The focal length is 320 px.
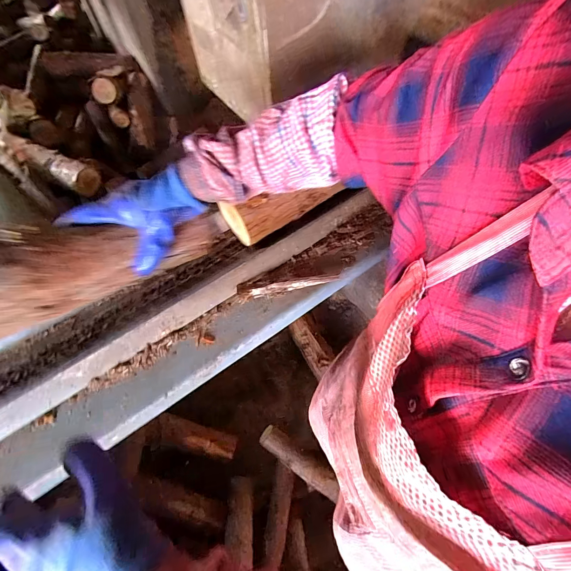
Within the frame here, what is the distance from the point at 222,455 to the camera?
1.16 meters

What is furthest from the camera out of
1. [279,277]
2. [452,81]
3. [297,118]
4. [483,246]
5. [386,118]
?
[279,277]

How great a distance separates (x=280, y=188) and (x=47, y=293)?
0.986 ft

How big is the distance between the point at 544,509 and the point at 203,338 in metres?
0.44

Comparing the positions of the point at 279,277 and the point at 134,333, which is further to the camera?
the point at 279,277

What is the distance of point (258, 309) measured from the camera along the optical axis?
0.54m

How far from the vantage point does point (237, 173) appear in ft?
1.26

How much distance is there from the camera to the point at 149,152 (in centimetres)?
222.0

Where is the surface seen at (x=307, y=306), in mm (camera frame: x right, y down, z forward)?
(38, 36, 550)

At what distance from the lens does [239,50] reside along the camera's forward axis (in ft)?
2.45

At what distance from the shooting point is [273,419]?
1278 millimetres

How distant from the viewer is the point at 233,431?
4.011 ft

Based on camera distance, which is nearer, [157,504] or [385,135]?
[385,135]

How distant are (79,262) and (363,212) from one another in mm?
470

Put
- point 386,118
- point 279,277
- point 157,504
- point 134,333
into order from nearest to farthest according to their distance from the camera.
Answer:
point 386,118
point 134,333
point 279,277
point 157,504

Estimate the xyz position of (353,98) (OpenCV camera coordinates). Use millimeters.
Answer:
(68, -186, 321)

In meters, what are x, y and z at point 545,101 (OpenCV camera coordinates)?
(0.137, -0.097, 0.170)

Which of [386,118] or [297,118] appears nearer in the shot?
[386,118]

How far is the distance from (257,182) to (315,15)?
0.51 metres

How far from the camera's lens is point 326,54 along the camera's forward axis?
731mm

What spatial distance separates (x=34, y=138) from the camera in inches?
75.07

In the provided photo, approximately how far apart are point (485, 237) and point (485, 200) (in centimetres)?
2.6

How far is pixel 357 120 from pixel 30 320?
41.5 centimetres
